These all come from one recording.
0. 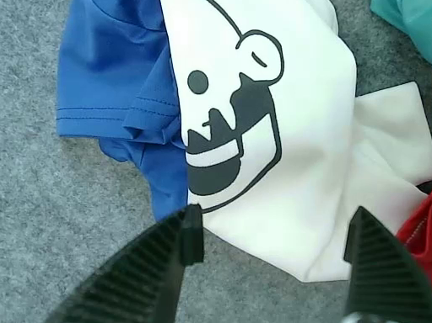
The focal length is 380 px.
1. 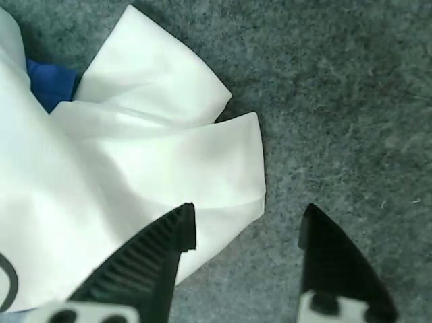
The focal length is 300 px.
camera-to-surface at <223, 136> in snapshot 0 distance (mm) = 182
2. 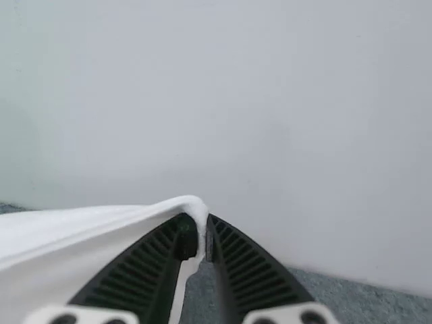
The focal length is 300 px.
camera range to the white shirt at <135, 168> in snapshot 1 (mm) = 139
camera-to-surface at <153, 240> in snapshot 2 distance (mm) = 105
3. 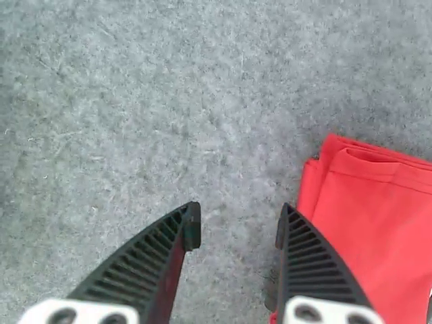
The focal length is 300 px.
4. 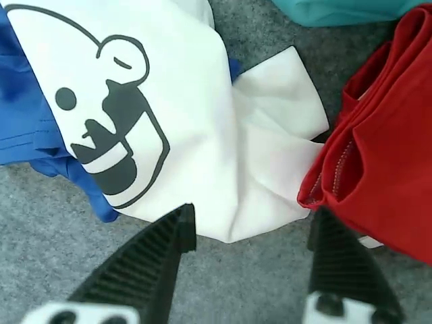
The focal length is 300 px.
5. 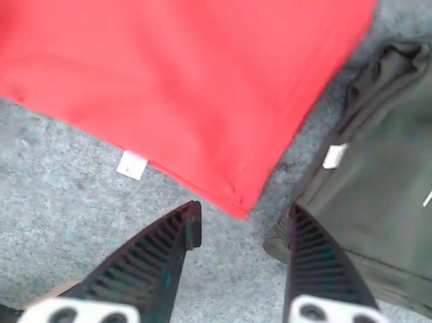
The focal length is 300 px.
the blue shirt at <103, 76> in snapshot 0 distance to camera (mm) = 238
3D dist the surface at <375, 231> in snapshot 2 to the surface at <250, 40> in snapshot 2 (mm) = 284
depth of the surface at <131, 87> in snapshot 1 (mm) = 149
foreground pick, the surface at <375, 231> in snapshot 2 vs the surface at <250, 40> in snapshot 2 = surface at <250, 40> in snapshot 2
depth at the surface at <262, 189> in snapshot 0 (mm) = 207
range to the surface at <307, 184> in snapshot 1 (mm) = 176
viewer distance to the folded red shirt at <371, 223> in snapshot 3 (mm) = 249
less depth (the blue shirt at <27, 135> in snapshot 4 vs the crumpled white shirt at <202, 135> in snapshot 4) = crumpled white shirt
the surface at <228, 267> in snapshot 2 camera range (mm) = 95
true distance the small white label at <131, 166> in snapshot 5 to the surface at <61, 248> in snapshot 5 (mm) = 92
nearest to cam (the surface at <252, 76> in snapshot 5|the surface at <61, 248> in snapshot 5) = surface at <252, 76> in snapshot 5
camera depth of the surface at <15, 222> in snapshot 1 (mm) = 119
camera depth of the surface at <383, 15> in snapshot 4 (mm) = 193
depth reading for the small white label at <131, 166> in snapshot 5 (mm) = 210
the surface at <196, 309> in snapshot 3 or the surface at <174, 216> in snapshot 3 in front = surface at <174, 216> in snapshot 3
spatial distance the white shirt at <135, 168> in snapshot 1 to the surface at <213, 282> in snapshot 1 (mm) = 100
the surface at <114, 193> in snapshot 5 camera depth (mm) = 218
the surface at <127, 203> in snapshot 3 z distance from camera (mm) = 266
